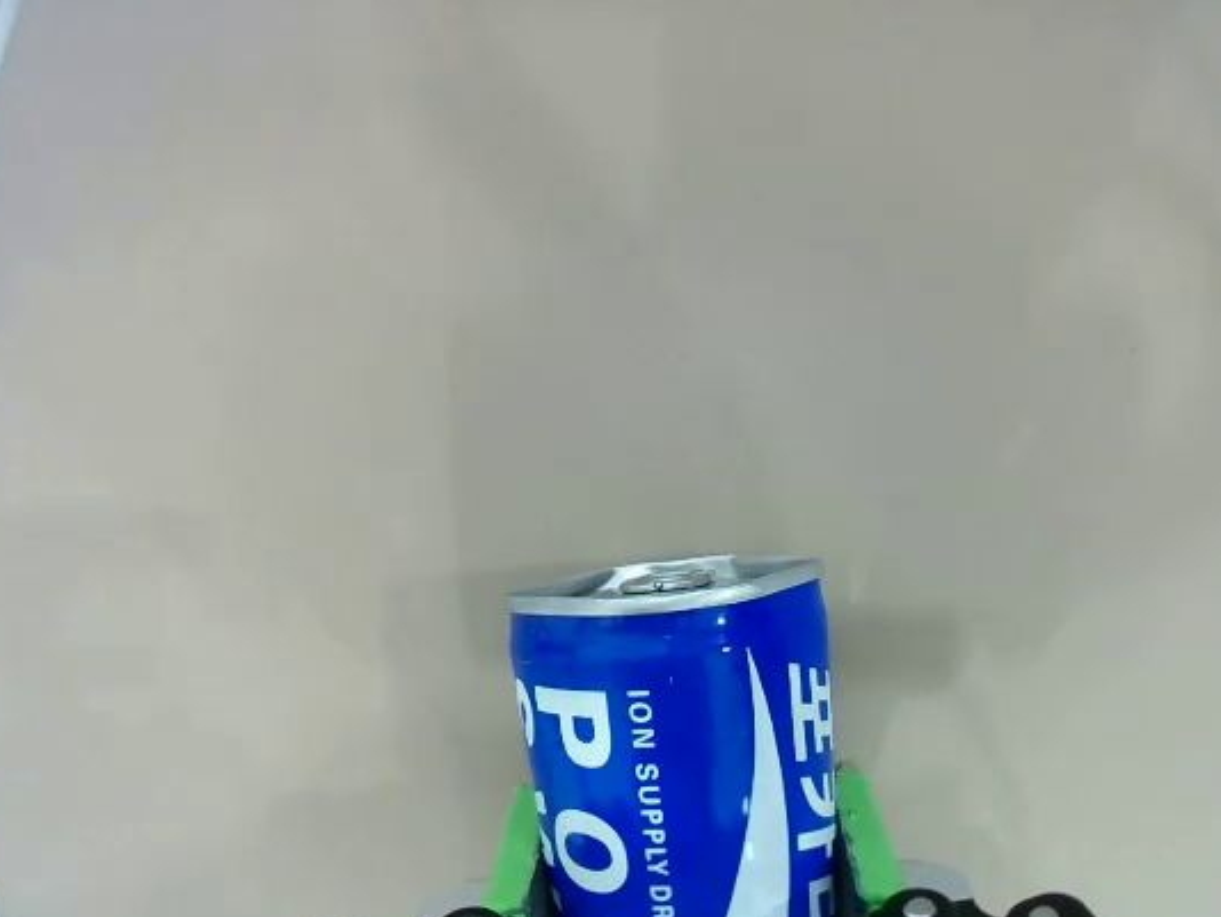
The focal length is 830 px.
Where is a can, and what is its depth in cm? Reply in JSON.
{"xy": [671, 675], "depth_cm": 10.4}
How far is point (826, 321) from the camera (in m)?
0.158
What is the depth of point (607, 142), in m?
0.156
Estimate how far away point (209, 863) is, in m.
0.182
